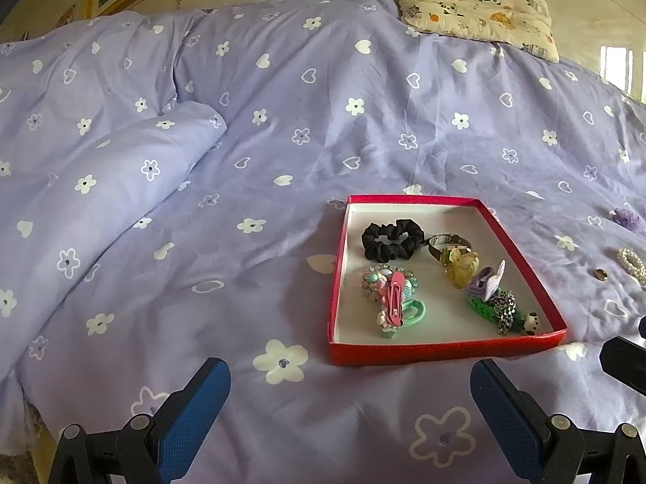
What distance is there between the black scrunchie located at [377, 251] and the pink clip located at [396, 286]?
A. 9 cm
B. 4 cm
A
Determine the length of the black scrunchie.
A. 8 cm
B. 14 cm
A
